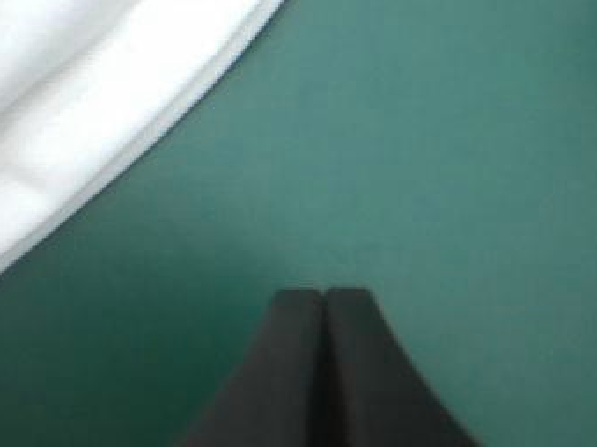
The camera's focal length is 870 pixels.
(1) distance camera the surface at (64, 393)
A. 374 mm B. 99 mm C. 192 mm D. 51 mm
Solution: C
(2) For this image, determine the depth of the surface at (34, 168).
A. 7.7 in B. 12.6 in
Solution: A
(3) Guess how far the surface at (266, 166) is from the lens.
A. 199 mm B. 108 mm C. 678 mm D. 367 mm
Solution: A
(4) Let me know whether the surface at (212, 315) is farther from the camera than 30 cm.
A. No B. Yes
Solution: A
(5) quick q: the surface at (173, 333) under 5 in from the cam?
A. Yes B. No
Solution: B
